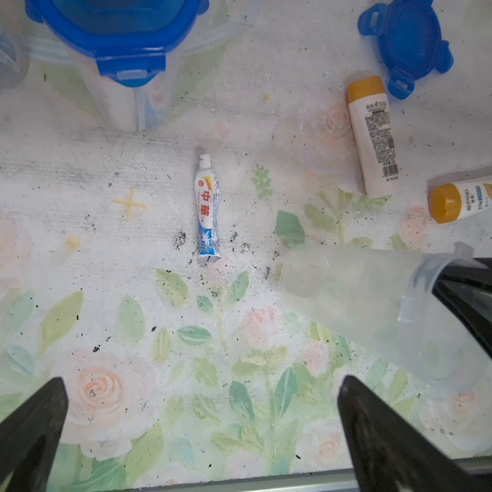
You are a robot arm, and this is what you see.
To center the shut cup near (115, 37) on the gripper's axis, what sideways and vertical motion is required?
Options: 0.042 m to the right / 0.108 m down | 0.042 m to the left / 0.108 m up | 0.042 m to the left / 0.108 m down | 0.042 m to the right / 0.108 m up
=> 0.042 m to the left / 0.108 m up
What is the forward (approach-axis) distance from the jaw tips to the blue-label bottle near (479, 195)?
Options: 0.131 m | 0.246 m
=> 0.246 m
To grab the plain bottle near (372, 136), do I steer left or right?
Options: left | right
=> right
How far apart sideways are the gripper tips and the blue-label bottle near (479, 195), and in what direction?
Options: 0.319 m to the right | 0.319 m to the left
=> 0.319 m to the right
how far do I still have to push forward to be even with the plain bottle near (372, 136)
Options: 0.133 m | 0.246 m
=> 0.246 m
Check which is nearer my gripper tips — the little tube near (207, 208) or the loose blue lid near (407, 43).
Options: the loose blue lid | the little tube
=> the little tube
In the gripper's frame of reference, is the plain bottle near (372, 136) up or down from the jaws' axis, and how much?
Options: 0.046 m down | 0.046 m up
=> 0.046 m up
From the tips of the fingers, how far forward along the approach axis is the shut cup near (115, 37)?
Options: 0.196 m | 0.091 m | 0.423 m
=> 0.091 m
